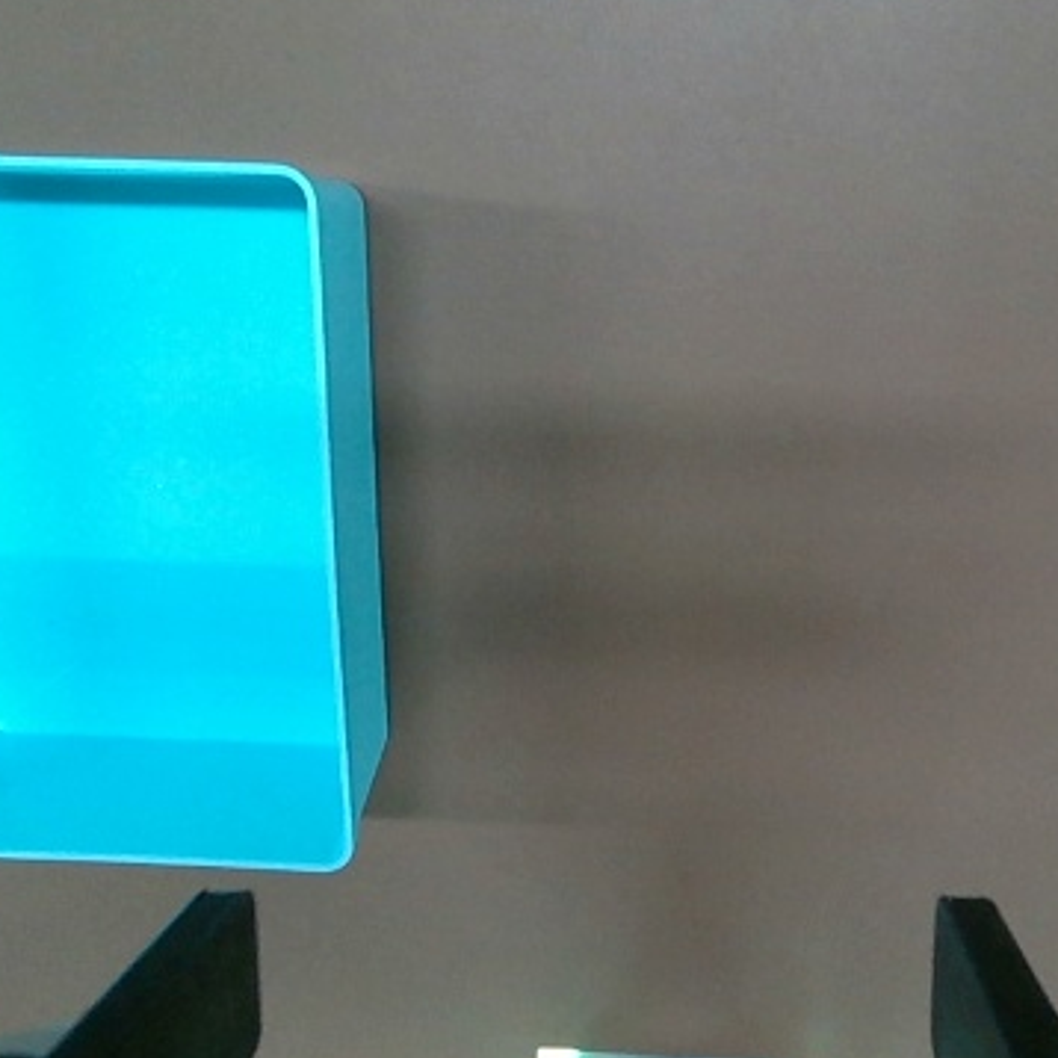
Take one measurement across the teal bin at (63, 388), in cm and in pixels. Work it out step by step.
True size: about 32.7 cm
Edge pixels: (53, 161), (53, 858)
Apparent size = 858 - 161 = 697 px
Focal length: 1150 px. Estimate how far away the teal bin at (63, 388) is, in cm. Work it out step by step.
Distance from the camera = focal length * true size / apparent size = 1150 * 32.7 / 697 = 54.0 cm
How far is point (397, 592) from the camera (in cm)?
59.3
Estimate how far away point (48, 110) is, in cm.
52.5
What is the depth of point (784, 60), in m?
0.515
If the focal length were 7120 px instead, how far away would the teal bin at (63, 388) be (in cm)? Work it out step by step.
Distance from the camera = focal length * true size / apparent size = 7120 * 32.7 / 697 = 334.0 cm
